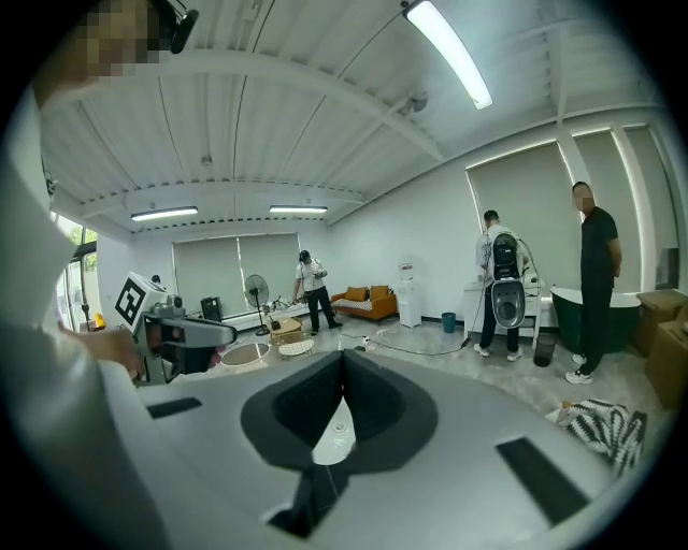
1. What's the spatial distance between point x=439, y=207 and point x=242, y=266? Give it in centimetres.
452.8 centimetres
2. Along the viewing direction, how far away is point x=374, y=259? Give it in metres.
3.689 metres
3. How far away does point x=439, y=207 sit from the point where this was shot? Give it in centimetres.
236.0 centimetres
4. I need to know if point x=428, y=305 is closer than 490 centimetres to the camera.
Yep
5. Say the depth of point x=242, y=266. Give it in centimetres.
379.0 centimetres
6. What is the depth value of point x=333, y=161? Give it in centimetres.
212.9 centimetres
